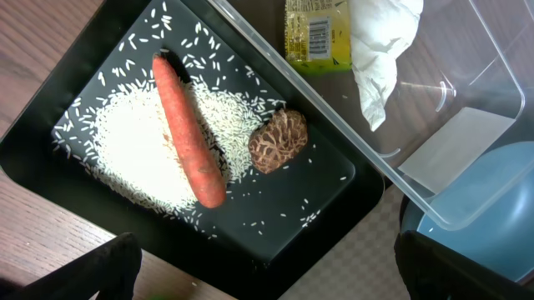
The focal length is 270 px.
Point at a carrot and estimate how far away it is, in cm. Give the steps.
Location: (201, 169)
Edge pixels: (153, 59), (217, 206)
Size in the image = sqrt((217 - 153)^2 + (206 - 59)^2) = 160 px
Real size: about 13.3 cm
Depth = focal length * real size / size in the image = 270 * 13.3 / 160 = 22.4 cm
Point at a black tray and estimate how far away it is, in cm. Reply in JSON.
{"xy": [251, 263], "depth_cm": 30.8}
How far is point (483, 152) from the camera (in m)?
0.231
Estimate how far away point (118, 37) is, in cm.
20.7
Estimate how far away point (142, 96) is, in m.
0.228
